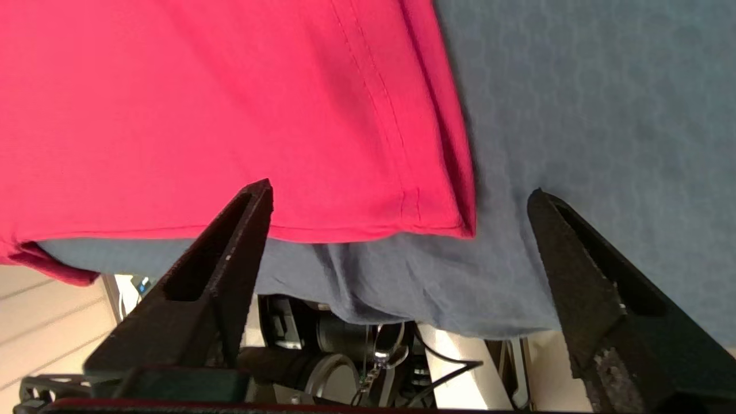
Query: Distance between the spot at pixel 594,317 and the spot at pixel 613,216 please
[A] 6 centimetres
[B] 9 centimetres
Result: [A]
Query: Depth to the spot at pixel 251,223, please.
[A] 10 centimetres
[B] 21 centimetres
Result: [A]
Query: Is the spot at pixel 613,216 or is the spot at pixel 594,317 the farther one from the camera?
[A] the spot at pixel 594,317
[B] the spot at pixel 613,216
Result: [B]
